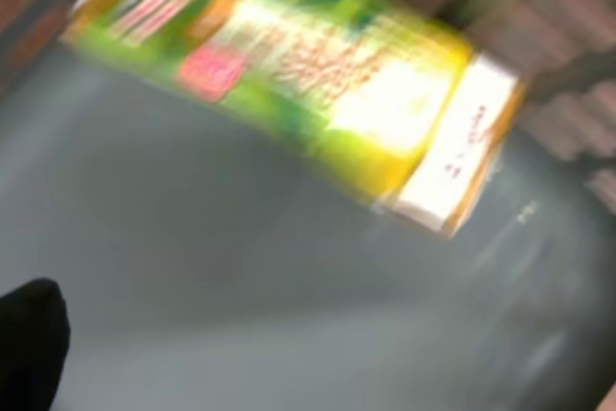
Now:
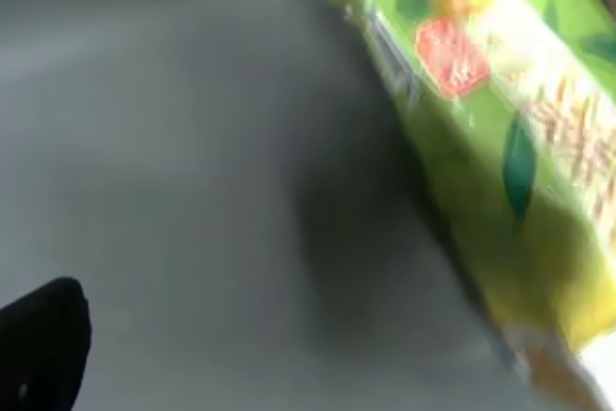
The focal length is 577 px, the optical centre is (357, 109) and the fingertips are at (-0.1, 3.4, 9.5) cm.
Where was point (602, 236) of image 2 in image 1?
[361, 131]
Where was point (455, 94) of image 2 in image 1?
[221, 95]
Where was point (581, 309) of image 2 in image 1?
[383, 177]
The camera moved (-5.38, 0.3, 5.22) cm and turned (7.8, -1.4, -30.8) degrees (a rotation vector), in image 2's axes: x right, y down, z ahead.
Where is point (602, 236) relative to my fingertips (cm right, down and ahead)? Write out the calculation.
In image 1: (361, 131)
Lens distortion: small
With the camera's turn undone = (361, 131) rotated by (-7.8, 1.4, 30.8) degrees = (342, 209)
Parallax in x = 342 - 602 = -260 px
Pixels from centre = 342 - 357 = -15 px
Depth = (focal length * move right - pixels from centre * move ahead) / parallax = (577 * (-5.38) - (-15) * 5.22) / (-260) = (-3104.26 - (-78.3)) / (-260) = -3025.96 / (-260) = 11.6 cm
Right of the camera = (x - centre x) * depth / focal length = (602 - 357) * 11.6 / 577 = 4.9 cm
Down from the camera = (y - centre y) * depth / focal length = (236 - 109) * 11.6 / 577 = 2.6 cm
Offset = (right, down, depth) - fingertips = (4.9, 2.6, 11.6) - (-0.1, 3.4, 9.5) = (5.0, -0.8, 2.1) cm
If I closed now, would that point be between the fingertips? no
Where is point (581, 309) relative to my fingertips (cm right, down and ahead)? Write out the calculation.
In image 1: (383, 177)
Lens distortion: small
With the camera's turn undone = (383, 177) rotated by (-7.8, 1.4, 30.8) degrees = (337, 262)
Parallax in x = 337 - 581 = -244 px
Pixels from centre = 337 - 357 = -20 px
Depth = (focal length * move right - pixels from centre * move ahead) / parallax = (577 * (-5.38) - (-20) * 5.22) / (-244) = (-3104.26 - (-104.4)) / (-244) = -2999.86 / (-244) = 12.3 cm
Right of the camera = (x - centre x) * depth / focal length = (581 - 357) * 12.3 / 577 = 4.8 cm
Down from the camera = (y - centre y) * depth / focal length = (309 - 109) * 12.3 / 577 = 4.3 cm
Offset = (right, down, depth) - fingertips = (4.8, 4.3, 12.3) - (-0.1, 3.4, 9.5) = (4.9, 0.9, 2.8) cm
If I closed now, would that point be between the fingertips? no
